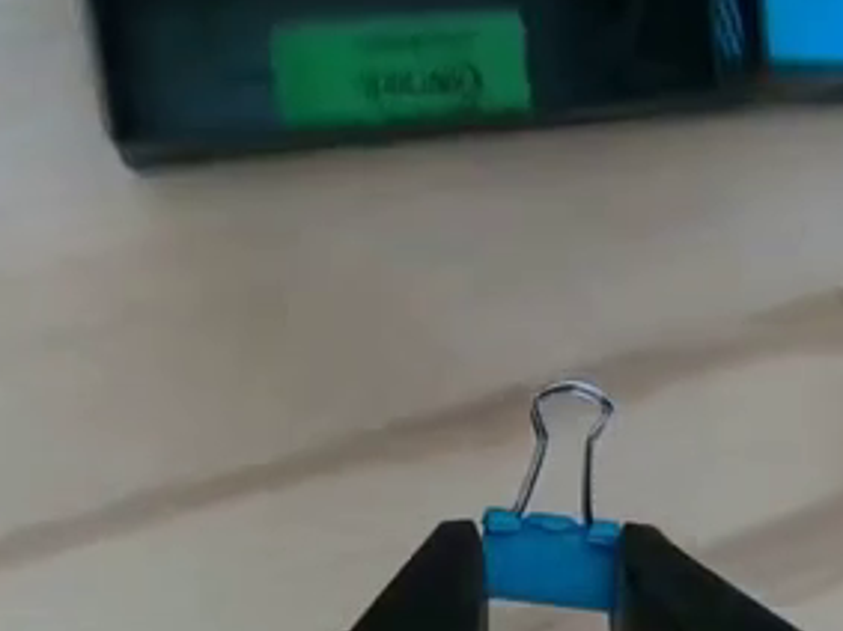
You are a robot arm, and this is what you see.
Input: If you measured the object seen at column 403, row 66 with a tape, what would you get along its longest side (cm)? Leave out the unit.
Output: 4.8
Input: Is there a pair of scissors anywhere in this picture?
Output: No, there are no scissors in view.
Input: The object seen at column 403, row 66 width (cm)? Leave out the unit.
Output: 2.0
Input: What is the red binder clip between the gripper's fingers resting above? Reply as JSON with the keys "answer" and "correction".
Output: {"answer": "a light wood-grain surface", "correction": "the binder clip is blue, not red"}
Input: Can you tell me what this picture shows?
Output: A black two-fingered gripper is at a blue binder clip with a silver wire handle above a light wood-grain surface, with a dark tray holding a green rectangle at the top.
